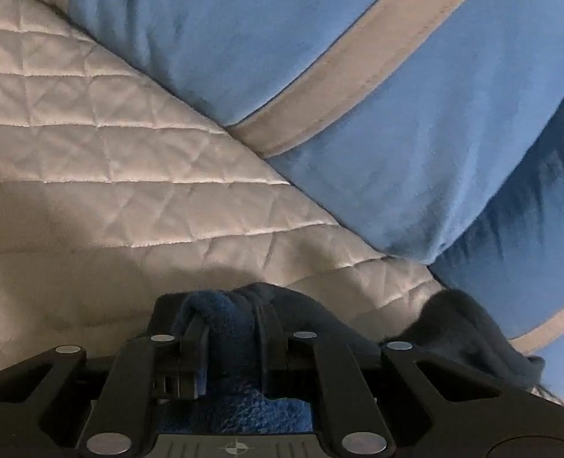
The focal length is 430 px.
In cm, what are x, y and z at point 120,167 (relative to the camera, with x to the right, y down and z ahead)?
(-9.2, -3.5, 23.3)

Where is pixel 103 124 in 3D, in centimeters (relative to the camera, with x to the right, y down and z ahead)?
(-10.7, -6.3, 23.7)

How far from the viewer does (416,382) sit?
0.261 feet

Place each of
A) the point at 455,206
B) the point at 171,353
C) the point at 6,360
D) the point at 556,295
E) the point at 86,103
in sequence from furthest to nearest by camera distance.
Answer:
the point at 556,295
the point at 455,206
the point at 86,103
the point at 6,360
the point at 171,353

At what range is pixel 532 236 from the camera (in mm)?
366

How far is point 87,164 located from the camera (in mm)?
219

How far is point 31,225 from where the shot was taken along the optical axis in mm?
183

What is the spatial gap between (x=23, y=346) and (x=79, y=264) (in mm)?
51

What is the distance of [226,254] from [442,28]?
0.206 meters

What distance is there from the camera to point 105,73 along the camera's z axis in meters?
0.252

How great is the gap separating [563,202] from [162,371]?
39.7 centimetres

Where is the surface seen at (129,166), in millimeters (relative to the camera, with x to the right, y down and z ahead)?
(-89, -37, 237)

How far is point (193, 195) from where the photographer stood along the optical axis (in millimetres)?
261

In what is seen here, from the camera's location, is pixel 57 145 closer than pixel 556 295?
Yes

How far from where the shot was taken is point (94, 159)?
0.223 meters

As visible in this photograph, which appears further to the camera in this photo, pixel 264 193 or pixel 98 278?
pixel 264 193

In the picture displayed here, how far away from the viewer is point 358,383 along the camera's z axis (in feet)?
0.263

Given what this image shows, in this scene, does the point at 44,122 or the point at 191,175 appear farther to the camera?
the point at 191,175

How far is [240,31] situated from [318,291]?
182mm

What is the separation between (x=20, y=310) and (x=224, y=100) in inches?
7.32

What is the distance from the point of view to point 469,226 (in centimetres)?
38.2

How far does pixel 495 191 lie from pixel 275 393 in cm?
31.8

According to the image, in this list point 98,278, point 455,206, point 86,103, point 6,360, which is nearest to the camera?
point 6,360
